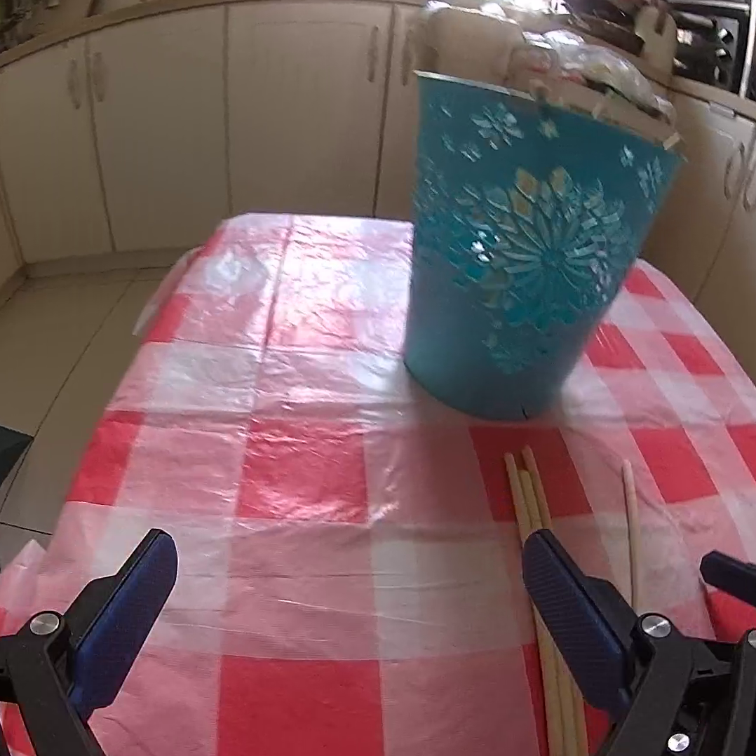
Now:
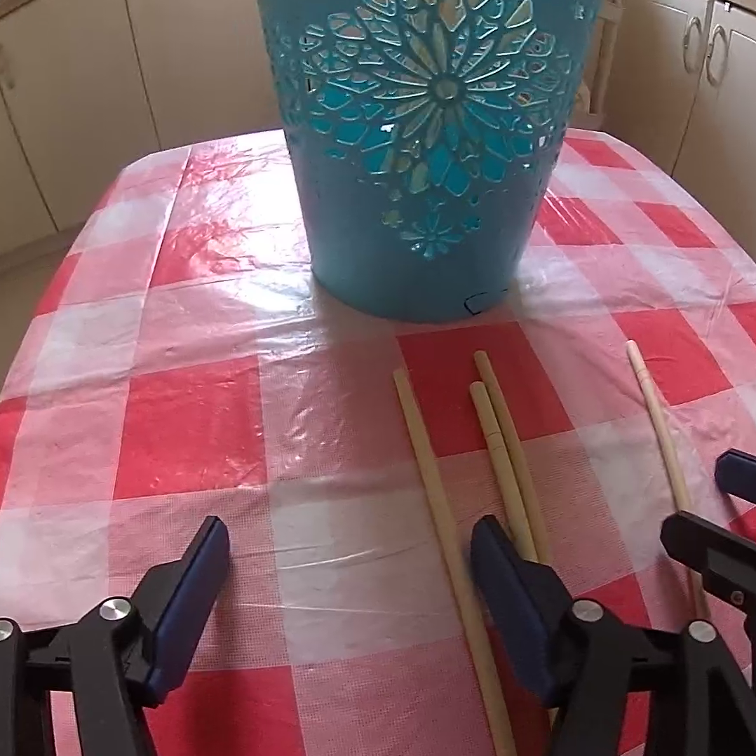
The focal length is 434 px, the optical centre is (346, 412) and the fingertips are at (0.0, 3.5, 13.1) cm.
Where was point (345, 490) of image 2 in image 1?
[427, 536]
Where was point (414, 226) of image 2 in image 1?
[504, 348]
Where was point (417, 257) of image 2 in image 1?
[498, 371]
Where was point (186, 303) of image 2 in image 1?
[298, 366]
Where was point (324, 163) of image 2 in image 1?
[447, 287]
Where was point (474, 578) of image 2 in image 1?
[526, 604]
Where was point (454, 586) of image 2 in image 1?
[504, 614]
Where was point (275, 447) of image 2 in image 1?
[376, 496]
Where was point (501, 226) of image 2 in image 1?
[561, 355]
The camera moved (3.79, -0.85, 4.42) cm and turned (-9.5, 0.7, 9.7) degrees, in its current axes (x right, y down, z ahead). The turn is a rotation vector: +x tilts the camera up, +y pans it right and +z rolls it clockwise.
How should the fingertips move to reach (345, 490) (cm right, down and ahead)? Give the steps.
Same point in image 1: (427, 536)
Lens distortion: too large to triangulate
Depth by eye ~ 13.4 cm
Right of the camera = (x - centre x) * depth / focal length = (345 - 346) * 13.4 / 434 = 0.0 cm
Down from the camera = (y - centre y) * depth / focal length = (490 - 412) * 13.4 / 434 = 2.4 cm
From the fingertips = (right, down, depth) - fingertips = (0.0, 2.4, 13.4) - (0.0, 3.5, 13.1) = (0.0, -1.1, 0.3) cm
Would the fingertips close on that exact spot? maybe
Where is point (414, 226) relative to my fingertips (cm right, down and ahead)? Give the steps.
Same point in image 1: (504, 348)
Lens distortion: too large to triangulate
Depth by eye ~ 13.5 cm
Right of the camera ~ 2.3 cm
Down from the camera ~ -6.3 cm
From the fingertips = (right, down, depth) - fingertips = (2.3, -6.3, 13.5) - (0.0, 3.5, 13.1) = (2.3, -9.8, 0.4) cm
Would the fingertips close on that exact spot? no
